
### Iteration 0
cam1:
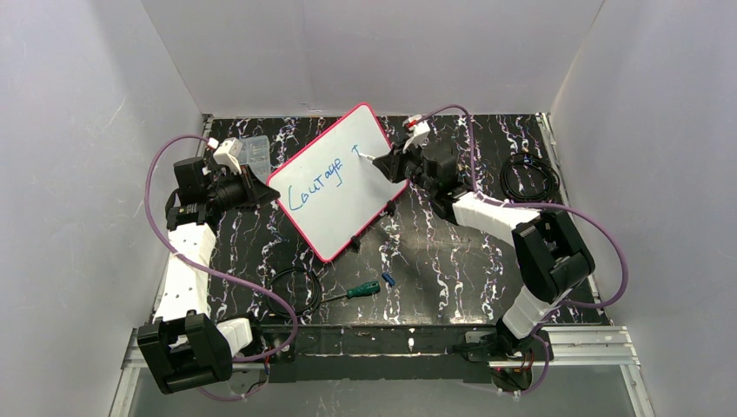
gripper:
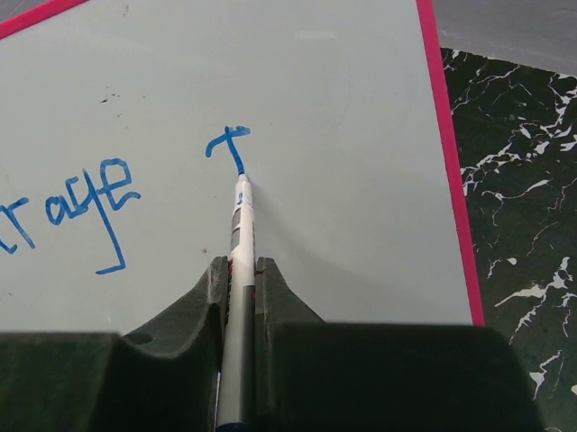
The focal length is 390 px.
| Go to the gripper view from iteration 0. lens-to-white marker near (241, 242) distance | 6 inches |

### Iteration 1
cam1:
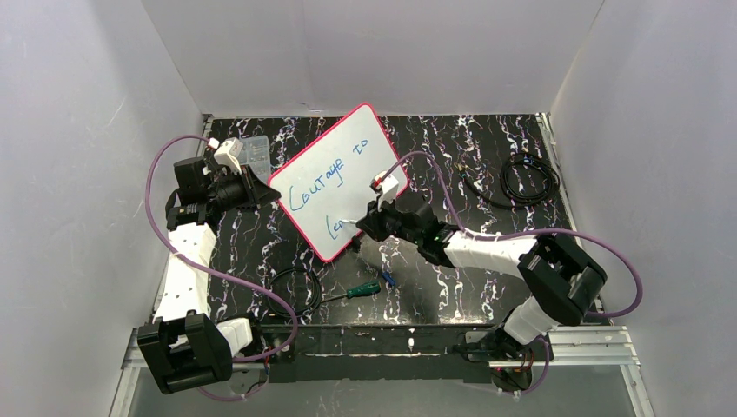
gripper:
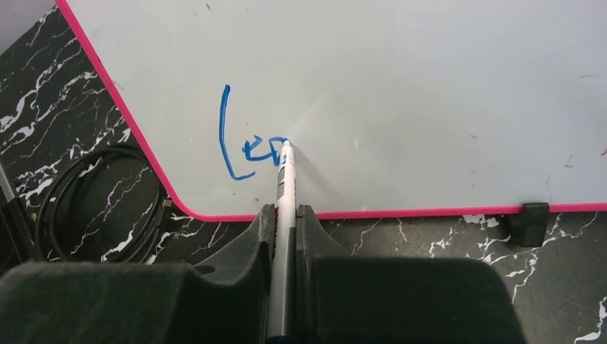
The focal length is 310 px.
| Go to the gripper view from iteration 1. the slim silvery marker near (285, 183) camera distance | 6 inches |

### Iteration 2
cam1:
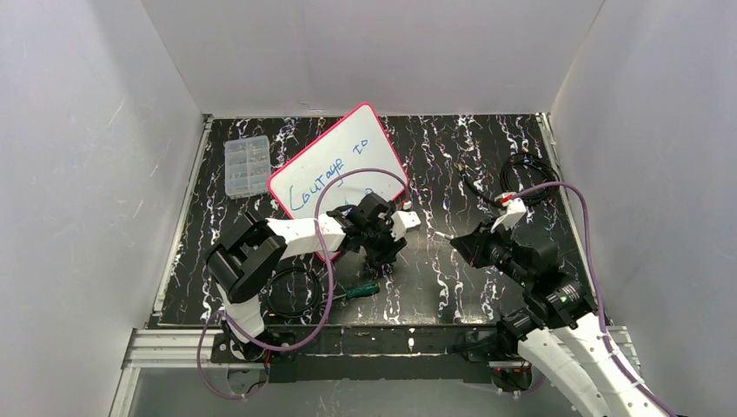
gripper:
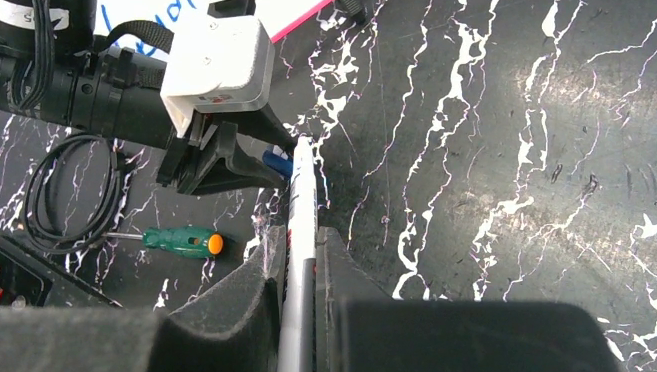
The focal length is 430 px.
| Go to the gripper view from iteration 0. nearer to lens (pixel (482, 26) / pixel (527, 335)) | Pixel (527, 335) |
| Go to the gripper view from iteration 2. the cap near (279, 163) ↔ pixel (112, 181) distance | 8 inches |
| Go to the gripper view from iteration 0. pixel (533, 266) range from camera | 12 inches |
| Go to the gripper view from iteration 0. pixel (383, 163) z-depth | 7 inches |
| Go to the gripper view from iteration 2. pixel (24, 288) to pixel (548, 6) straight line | 23 inches |
